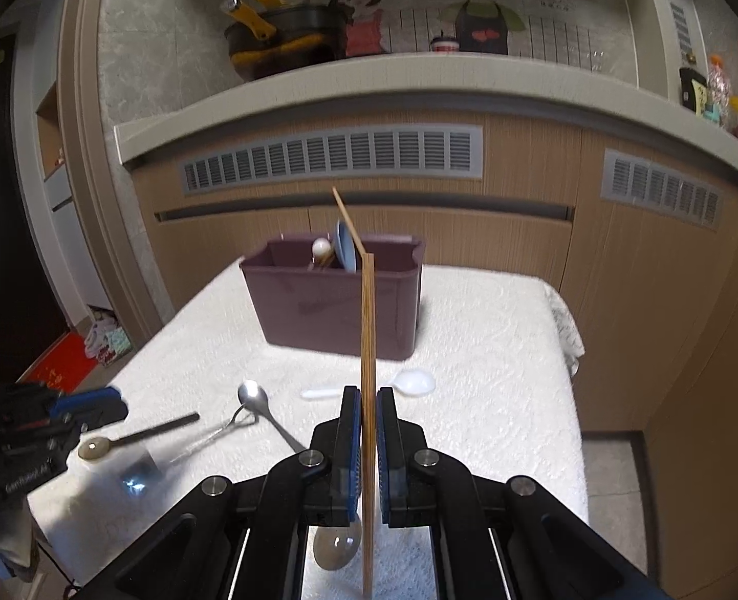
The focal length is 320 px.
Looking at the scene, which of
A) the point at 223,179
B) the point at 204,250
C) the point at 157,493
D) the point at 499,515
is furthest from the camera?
the point at 204,250

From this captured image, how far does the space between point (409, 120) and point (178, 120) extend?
1.435ft

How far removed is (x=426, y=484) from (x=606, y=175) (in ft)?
1.628

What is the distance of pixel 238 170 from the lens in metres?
0.517

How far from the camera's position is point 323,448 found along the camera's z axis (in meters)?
0.085

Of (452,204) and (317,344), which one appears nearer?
(317,344)

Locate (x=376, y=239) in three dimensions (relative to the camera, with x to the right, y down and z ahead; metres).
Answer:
(0.008, -0.066, 0.341)

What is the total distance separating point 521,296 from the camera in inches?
16.17

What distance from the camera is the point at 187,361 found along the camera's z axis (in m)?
0.344

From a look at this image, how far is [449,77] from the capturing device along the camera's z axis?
1.090 feet

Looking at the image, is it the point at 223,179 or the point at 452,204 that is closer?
the point at 452,204

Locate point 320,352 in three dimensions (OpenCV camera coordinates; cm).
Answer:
(-5.5, 5.8, 34.6)

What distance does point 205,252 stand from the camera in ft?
2.123

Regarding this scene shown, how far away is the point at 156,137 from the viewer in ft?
1.596

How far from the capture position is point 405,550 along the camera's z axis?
0.163 meters

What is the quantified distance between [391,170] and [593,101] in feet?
1.075

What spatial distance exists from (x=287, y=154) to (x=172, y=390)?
0.401m
